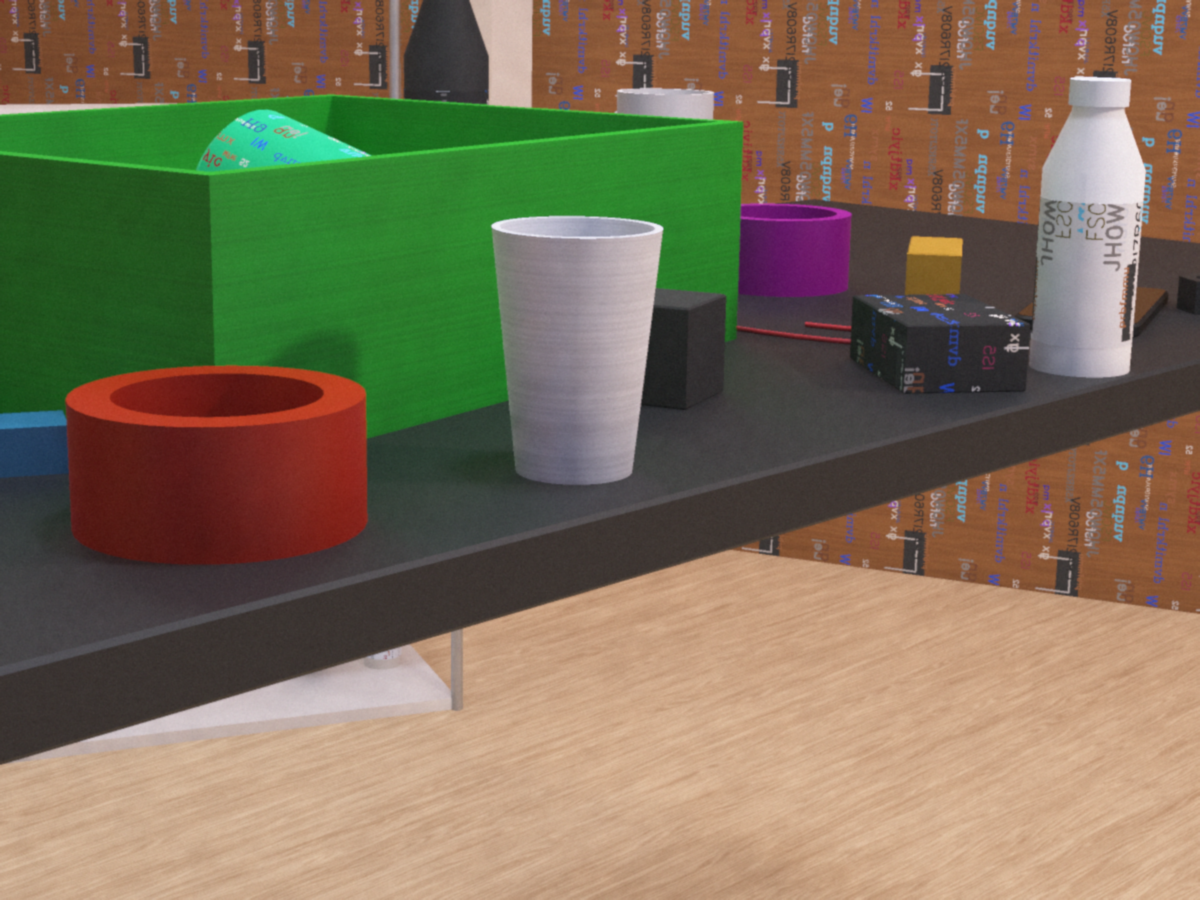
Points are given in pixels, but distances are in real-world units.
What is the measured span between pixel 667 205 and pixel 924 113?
232.7cm

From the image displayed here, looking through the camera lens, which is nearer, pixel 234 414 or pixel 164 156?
pixel 234 414

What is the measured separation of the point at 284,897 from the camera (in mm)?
2213

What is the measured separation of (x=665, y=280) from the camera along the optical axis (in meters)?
1.042

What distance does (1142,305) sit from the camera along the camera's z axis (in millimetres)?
1198

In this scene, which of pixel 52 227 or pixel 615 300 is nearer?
pixel 615 300

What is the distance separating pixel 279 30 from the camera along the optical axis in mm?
3721

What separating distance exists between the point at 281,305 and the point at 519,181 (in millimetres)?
164

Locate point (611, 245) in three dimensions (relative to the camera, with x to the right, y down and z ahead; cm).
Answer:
(0.4, -7.8, 76.2)

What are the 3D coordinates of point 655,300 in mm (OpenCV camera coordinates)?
(26, -70, 937)

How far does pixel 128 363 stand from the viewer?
2.654ft

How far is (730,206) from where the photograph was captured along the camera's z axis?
108.6cm

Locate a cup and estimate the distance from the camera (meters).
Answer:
[575,341], 0.772 meters

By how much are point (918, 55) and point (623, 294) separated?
259.7cm

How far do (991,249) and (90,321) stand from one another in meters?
0.848

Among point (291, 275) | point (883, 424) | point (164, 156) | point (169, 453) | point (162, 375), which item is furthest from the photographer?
point (164, 156)

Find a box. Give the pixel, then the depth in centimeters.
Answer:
(939,343), 97.0 centimeters

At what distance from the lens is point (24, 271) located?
32.88 inches

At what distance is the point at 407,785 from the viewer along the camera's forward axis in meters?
2.521
